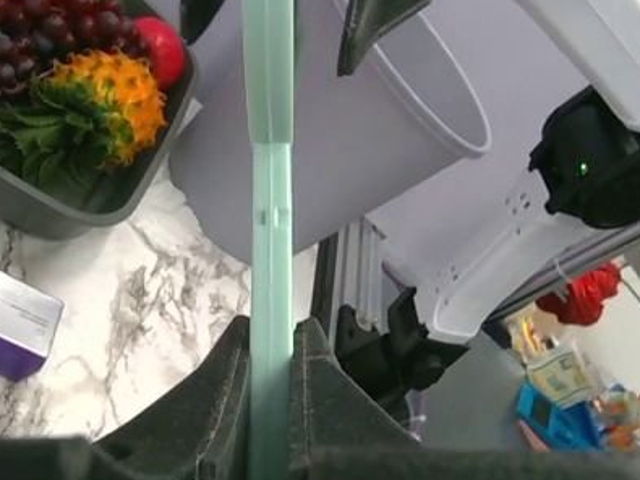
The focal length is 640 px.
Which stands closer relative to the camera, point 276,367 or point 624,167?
point 276,367

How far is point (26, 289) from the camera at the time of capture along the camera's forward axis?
43.1cm

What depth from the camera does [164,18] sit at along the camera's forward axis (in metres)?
0.722

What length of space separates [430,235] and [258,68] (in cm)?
87.4

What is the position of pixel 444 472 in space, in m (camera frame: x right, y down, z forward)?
(0.007, 0.012, 0.034)

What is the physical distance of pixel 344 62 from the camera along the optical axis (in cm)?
19.2

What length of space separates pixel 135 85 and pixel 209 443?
1.681 feet

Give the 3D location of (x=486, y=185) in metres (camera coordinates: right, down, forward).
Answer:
(0.237, -0.077, 0.909)

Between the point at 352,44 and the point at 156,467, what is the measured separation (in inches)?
5.87

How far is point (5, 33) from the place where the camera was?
1.736 ft

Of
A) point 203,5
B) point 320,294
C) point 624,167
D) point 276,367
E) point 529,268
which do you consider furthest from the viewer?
point 320,294

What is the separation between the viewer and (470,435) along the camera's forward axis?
0.876 m

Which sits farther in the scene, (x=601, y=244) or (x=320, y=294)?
(x=601, y=244)

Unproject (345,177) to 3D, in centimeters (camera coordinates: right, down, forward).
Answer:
(2.4, -5.9, 60.8)

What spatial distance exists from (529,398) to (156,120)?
773mm

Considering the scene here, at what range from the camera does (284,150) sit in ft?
0.430

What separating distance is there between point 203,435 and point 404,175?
1.797 feet

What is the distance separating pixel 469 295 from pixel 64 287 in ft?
1.184

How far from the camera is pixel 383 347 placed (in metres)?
0.706

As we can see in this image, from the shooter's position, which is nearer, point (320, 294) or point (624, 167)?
point (624, 167)

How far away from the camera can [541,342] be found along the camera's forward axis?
119.9 cm

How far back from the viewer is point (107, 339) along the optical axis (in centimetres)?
51.0

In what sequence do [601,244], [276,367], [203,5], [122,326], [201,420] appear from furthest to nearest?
[601,244], [122,326], [203,5], [276,367], [201,420]
